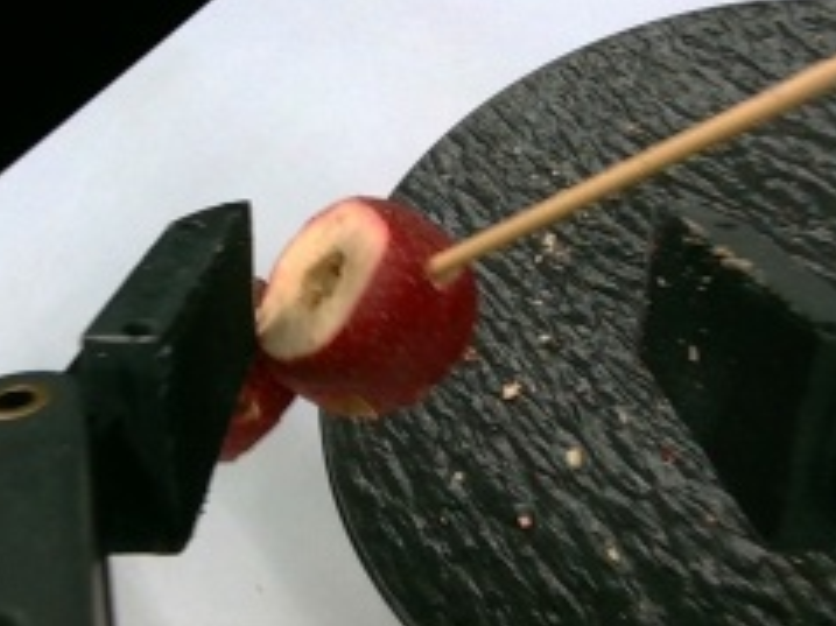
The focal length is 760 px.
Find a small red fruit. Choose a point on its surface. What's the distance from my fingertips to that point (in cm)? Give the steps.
Where the fingertips would meet: at (454, 264), depth ≈ 11.2 cm
Small red fruit: at (365, 326), depth ≈ 9.1 cm
Forward = object depth - fingertip depth = 9.1 - 11.2 = -2.1 cm
Right of the fingertips ≈ -1.2 cm
Down from the fingertips ≈ 0.6 cm
Total distance = √(forward² + right² + down²) = √((-2.1)² + (-1.2)² + 0.6²) = 2.5 cm
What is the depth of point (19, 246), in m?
0.411
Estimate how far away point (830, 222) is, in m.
0.190
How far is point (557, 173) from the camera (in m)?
0.240
